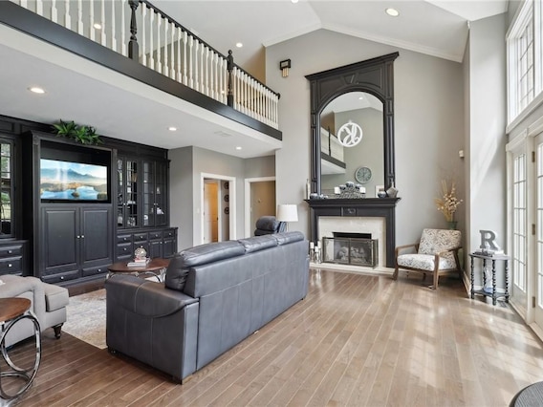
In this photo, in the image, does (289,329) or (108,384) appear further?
(289,329)

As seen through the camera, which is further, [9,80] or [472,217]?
[472,217]

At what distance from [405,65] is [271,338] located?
17.4 ft

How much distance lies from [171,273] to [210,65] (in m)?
3.94

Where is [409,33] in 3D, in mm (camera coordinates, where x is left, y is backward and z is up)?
(-2320, -5017, 2865)

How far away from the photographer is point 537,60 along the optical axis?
309cm

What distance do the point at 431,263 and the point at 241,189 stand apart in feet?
15.7

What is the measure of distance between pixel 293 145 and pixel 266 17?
264 cm

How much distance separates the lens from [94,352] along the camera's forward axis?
8.00 ft

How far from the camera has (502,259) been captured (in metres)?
3.72

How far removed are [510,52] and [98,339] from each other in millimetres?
5790

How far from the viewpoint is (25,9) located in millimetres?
2367

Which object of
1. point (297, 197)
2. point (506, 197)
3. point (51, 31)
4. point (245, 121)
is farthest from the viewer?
point (297, 197)

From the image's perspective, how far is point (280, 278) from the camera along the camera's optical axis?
3.15 meters

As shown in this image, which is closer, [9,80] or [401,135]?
[9,80]

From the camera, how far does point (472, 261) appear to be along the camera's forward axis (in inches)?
159

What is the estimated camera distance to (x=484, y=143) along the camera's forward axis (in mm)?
4081

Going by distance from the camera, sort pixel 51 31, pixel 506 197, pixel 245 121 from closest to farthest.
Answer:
pixel 51 31
pixel 506 197
pixel 245 121

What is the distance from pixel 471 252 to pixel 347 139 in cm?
301

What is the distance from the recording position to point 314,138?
629cm

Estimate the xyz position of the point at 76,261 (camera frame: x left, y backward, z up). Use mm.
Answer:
(3200, -4657, -948)

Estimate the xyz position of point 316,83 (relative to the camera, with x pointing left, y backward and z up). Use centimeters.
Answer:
(-96, -630, 258)

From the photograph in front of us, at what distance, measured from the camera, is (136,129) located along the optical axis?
196 inches
